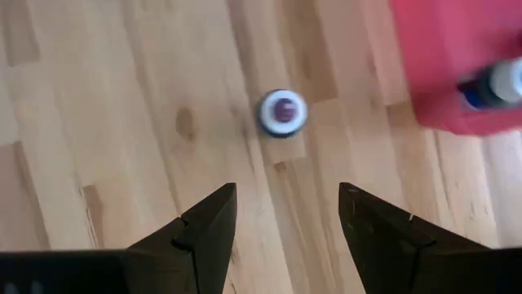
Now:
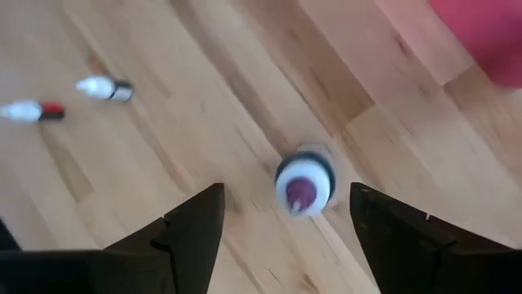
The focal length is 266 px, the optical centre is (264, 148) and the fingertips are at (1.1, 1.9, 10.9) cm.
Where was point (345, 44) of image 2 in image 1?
[335, 44]
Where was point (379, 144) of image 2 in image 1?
[328, 129]
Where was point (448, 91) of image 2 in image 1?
[387, 110]
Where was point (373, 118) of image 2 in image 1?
[332, 108]
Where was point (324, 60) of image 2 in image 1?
[315, 48]
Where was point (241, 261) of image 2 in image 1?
[173, 184]
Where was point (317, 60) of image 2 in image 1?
[311, 47]
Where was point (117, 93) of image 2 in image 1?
out of view
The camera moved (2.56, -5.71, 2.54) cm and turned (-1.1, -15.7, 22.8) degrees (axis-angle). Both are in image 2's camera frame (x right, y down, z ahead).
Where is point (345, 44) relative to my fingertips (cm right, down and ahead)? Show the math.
Match in image 1: (335, 44)
Lens distortion: small
Corrected for the turn = (335, 44) rotated by (1.1, 15.7, -22.8) degrees = (366, -9)
Shift in y = -9 - 44 = -53 px
Pixels from centre = -9 - 148 = -157 px
Depth = (focal length * move down - pixels from centre * move ahead) / shift = (266 * (-5.71) - (-157) * 2.54) / (-53) = (-1518.86 - (-398.78)) / (-53) = -1120.08 / (-53) = 21.1 cm
Right of the camera = (x - centre x) * depth / focal length = (345 - 264) * 21.1 / 266 = 6.4 cm
Down from the camera = (y - centre y) * depth / focal length = (44 - 148) * 21.1 / 266 = -8.2 cm
From the fingertips = (right, down, depth) - fingertips = (6.4, -8.2, 21.1) - (1.1, 1.9, 10.9) = (5.3, -10.1, 10.2) cm
Between the fingers? no
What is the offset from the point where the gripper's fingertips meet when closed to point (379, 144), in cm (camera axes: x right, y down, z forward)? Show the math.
Match in image 1: (328, 129)
Lens distortion: small
Corrected for the turn = (328, 129) rotated by (1.1, 15.7, -22.8) degrees = (395, 80)
Shift in y = 80 - 144 = -64 px
Pixels from centre = 80 - 148 = -68 px
Depth = (focal length * move down - pixels from centre * move ahead) / shift = (266 * (-5.71) - (-68) * 2.54) / (-64) = (-1518.86 - (-172.72)) / (-64) = -1346.14 / (-64) = 21.0 cm
Right of the camera = (x - centre x) * depth / focal length = (379 - 264) * 21.0 / 266 = 9.1 cm
Down from the camera = (y - centre y) * depth / focal length = (144 - 148) * 21.0 / 266 = -0.3 cm
From the fingertips = (right, down, depth) - fingertips = (9.1, -0.3, 21.0) - (1.1, 1.9, 10.9) = (8.0, -2.2, 10.1) cm
Between the fingers? no
